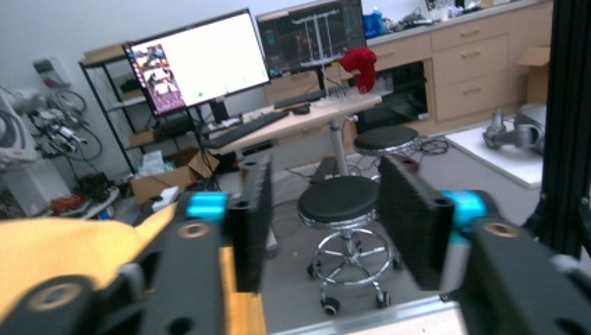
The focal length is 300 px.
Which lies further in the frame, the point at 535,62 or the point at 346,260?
the point at 535,62

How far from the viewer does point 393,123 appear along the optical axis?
8.049 feet

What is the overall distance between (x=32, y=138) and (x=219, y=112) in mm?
1715

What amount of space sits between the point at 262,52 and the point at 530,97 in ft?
6.642

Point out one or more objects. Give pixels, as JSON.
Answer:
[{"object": "hat", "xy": [68, 257]}]

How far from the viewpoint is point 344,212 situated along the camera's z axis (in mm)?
985

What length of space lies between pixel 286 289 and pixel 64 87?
274.2 centimetres

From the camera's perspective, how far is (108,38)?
2.594 metres

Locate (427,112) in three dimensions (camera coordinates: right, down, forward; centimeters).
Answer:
(106.4, -44.0, 244.5)

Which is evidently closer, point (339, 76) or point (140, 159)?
point (339, 76)

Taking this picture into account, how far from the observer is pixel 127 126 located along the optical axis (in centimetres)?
295.6

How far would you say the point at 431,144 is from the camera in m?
2.321

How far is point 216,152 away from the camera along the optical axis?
1.250m

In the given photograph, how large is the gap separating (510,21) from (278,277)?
2.373 meters

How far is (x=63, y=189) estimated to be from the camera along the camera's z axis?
2.537 meters

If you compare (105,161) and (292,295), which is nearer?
(292,295)

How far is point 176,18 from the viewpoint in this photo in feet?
8.380

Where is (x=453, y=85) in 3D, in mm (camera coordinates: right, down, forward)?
(1224, -627, 2335)
